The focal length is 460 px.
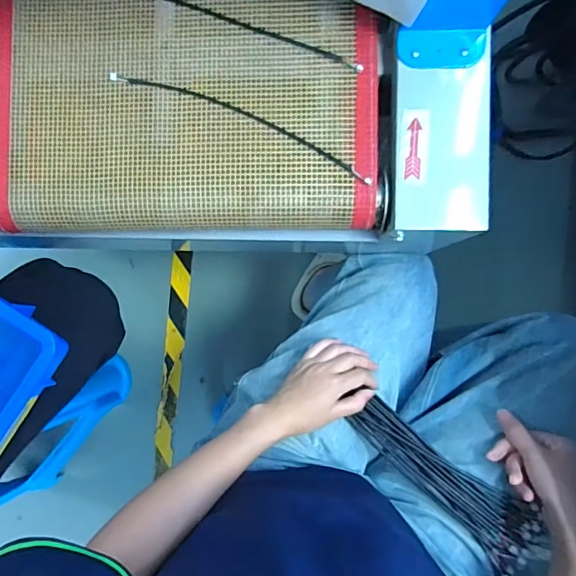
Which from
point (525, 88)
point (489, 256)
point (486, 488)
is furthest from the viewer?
point (489, 256)

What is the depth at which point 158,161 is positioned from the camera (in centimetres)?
47.9

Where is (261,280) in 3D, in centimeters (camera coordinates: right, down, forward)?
(-6.2, -1.6, 100.9)

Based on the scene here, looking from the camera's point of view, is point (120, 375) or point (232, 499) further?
point (120, 375)

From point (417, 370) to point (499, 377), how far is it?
0.095 meters

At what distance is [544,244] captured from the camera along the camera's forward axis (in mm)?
1058

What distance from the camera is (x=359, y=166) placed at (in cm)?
45.3

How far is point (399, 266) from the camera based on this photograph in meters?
0.596

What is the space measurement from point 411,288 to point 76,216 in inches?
15.49

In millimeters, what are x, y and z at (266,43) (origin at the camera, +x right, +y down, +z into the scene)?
(-24, -244, 468)

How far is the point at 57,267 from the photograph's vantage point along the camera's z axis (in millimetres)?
560

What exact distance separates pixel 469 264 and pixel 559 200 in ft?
0.713

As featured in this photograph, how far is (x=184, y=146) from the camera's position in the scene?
47.5 centimetres

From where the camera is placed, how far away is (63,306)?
0.560 metres

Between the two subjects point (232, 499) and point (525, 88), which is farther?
point (525, 88)

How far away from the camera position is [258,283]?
1009 millimetres

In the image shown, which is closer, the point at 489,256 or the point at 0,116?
the point at 0,116

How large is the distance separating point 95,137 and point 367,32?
0.291 metres

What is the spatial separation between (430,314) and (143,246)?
0.661m

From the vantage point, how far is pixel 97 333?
0.582 m

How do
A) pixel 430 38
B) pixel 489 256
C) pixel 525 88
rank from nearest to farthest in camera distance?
pixel 430 38, pixel 525 88, pixel 489 256

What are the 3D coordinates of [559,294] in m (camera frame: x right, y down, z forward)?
(0.568, 0.015, 1.047)

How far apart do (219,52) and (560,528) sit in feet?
1.780
